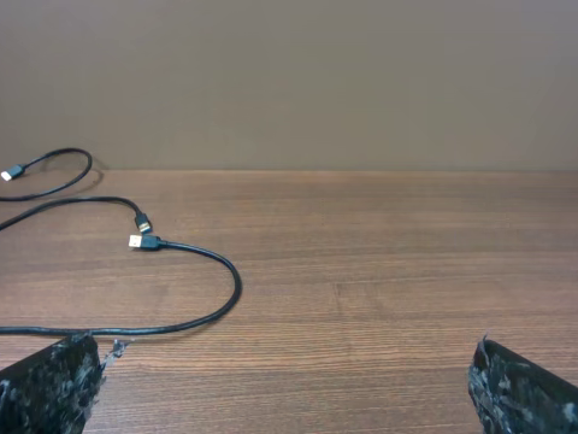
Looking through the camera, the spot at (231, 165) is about 62 cm away.
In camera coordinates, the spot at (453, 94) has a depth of 58 cm.
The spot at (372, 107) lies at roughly 59 cm from the camera.
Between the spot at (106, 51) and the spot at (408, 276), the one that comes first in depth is the spot at (408, 276).
